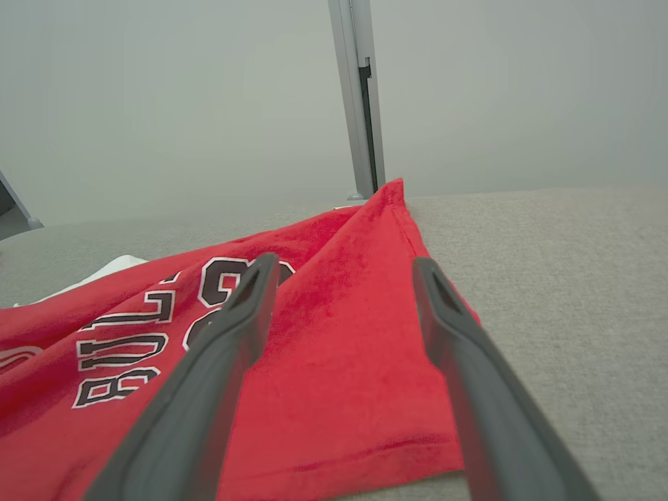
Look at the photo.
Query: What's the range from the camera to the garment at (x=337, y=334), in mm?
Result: 229 millimetres
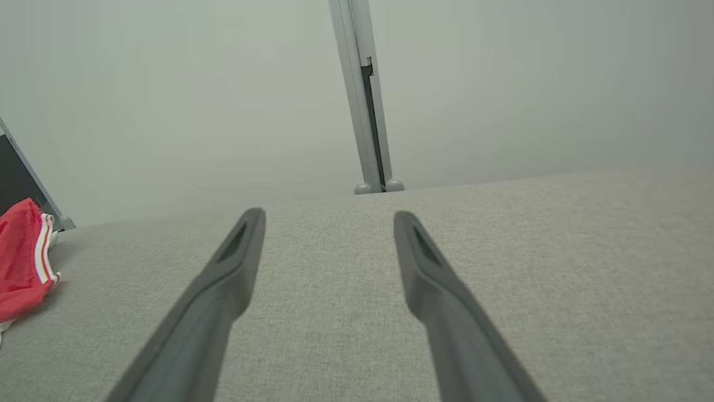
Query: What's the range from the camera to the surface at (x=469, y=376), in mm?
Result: 61 millimetres
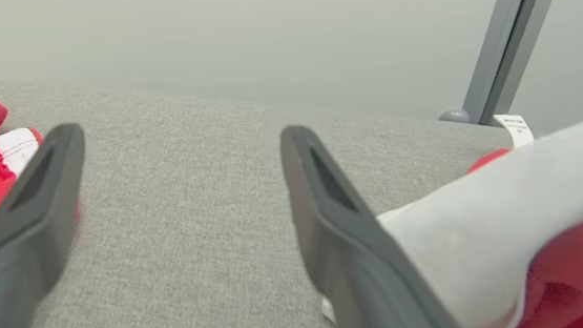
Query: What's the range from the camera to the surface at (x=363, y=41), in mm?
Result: 698 millimetres
